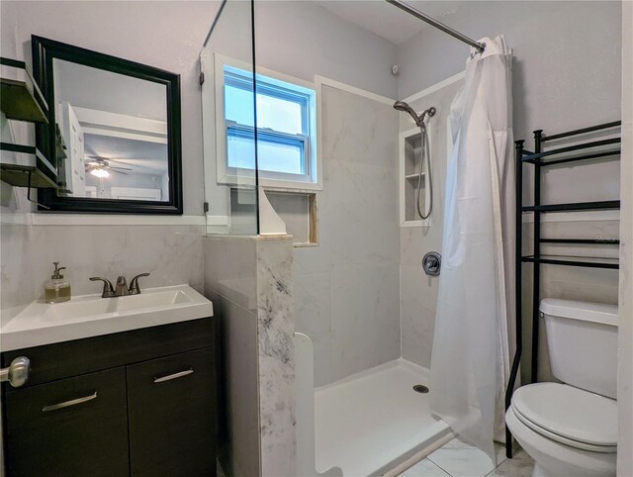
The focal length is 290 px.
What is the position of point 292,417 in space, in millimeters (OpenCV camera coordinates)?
(-88, 646, 1055)

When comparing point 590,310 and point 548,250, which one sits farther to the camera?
point 548,250

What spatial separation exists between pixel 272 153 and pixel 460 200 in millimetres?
1210

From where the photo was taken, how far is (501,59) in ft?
5.18

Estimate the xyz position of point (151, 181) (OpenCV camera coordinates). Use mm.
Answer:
(-855, -295, 1512)

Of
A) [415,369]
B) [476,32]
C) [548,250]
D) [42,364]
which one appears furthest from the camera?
[415,369]

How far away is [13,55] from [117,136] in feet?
1.41

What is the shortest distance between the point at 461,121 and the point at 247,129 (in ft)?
4.01

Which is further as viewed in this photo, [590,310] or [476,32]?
[476,32]

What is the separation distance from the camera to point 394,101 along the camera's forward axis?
2.43m

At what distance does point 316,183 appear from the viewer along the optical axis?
79.7 inches

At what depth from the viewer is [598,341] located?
4.24ft

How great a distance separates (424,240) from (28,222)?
2308 mm

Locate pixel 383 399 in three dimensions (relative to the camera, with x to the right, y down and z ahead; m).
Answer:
(0.46, 1.10, 1.99)

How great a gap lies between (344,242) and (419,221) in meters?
0.65

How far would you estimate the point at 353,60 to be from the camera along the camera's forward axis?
220cm

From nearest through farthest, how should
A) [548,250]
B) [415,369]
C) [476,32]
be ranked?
[548,250], [476,32], [415,369]

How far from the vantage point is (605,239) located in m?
1.41

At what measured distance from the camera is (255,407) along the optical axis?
3.36 ft

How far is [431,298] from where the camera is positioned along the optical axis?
7.29ft

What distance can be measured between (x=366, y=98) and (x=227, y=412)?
7.31 ft

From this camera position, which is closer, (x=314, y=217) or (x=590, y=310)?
(x=590, y=310)

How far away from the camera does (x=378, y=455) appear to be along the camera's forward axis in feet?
4.72
